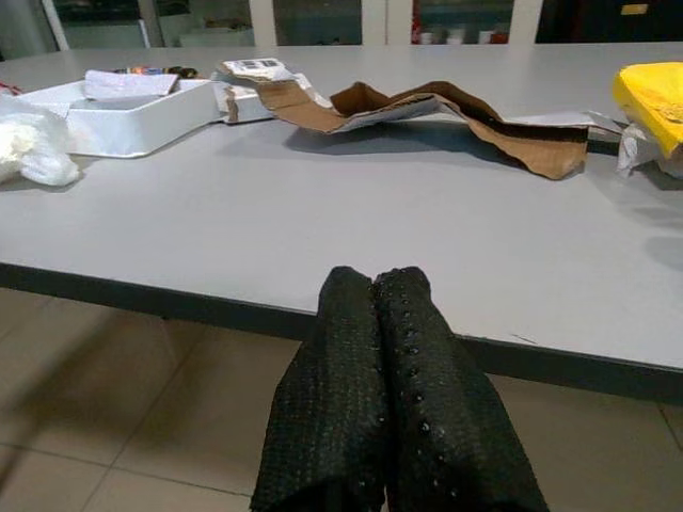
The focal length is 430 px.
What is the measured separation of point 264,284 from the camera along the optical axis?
18.9 centimetres

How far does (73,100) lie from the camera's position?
0.402 metres

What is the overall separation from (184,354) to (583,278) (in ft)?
3.479

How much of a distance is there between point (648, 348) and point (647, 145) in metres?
0.153

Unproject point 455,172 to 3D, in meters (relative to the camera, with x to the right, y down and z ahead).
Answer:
(0.073, -0.049, 0.275)

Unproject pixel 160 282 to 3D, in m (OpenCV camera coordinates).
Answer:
(-0.081, 0.015, 0.194)

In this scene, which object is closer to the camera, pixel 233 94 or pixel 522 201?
pixel 522 201

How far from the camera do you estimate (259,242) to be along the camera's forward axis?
0.217m

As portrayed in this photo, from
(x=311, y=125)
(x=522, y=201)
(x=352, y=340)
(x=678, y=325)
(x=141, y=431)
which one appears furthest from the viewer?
(x=141, y=431)

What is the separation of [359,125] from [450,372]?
267 millimetres

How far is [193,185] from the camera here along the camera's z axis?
0.279m

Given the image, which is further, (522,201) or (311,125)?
(311,125)

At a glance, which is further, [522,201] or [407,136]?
[407,136]

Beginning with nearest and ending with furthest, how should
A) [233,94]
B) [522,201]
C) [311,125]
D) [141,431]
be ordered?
[522,201]
[311,125]
[233,94]
[141,431]

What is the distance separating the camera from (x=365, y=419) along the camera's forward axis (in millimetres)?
57

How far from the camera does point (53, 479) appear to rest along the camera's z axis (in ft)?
2.699

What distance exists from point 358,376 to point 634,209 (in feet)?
0.742

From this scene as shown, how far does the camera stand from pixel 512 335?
157mm

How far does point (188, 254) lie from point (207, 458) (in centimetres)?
78.5

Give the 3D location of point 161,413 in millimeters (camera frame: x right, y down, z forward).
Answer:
(-391, 359, 942)

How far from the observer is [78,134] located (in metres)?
0.324

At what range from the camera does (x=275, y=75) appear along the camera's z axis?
40.1 centimetres

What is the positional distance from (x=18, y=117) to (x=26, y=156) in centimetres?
3.2
